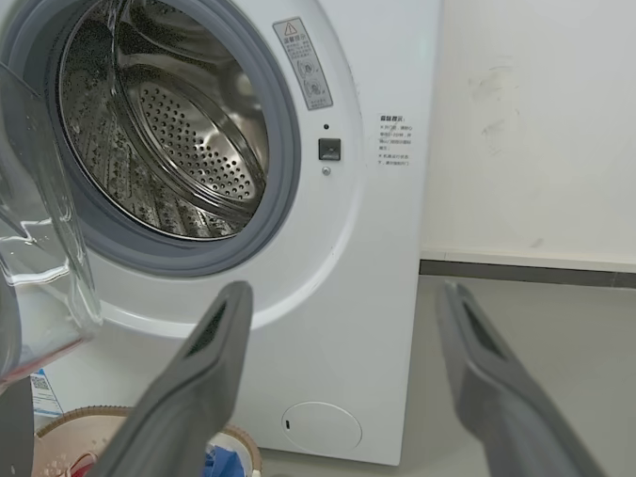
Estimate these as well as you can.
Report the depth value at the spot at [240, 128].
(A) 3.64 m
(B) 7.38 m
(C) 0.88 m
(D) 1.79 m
(C)
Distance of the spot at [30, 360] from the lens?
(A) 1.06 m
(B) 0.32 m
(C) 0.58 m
(B)
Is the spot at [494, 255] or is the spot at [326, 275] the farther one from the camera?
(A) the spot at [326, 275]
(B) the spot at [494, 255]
(B)
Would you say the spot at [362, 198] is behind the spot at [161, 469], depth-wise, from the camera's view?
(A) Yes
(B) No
(A)
